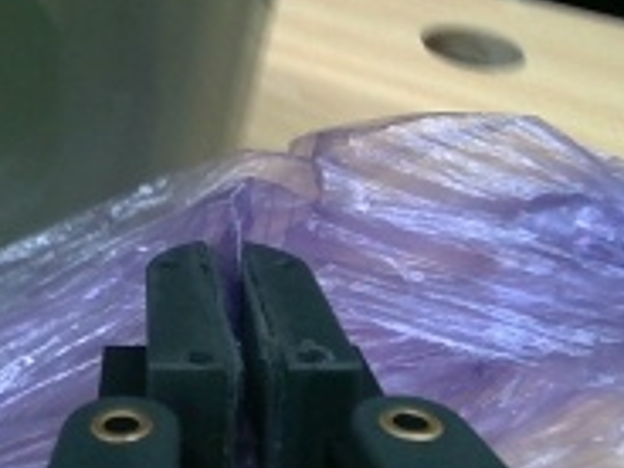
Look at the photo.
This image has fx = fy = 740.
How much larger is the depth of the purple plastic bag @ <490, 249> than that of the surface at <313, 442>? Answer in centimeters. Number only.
9
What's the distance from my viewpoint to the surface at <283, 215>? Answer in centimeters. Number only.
16
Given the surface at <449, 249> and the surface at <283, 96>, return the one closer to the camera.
surface at <449, 249>
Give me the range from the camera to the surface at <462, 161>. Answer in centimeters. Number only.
18
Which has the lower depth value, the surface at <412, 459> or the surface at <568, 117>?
surface at <412, 459>
